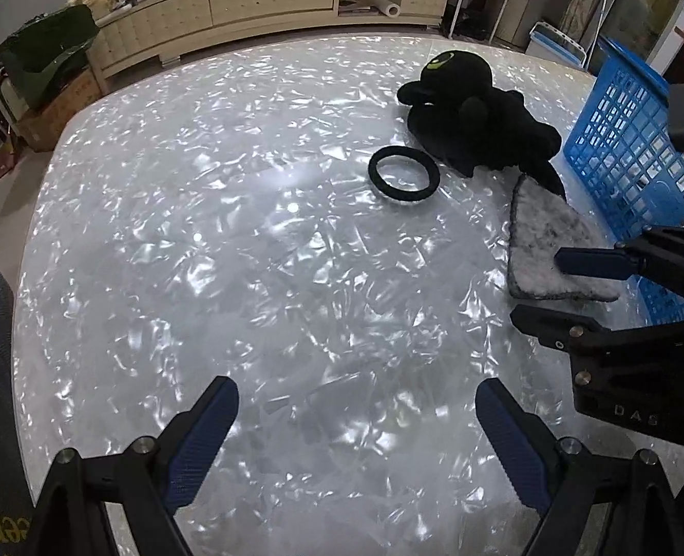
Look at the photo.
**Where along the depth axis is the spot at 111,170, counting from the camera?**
19.3 centimetres

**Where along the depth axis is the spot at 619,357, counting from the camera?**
8.1 centimetres

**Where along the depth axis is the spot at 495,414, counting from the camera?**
8.6 centimetres

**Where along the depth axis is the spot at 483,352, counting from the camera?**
15.2 centimetres

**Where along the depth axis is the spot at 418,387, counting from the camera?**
14.4 centimetres

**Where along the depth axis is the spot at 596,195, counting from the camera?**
20.1 centimetres

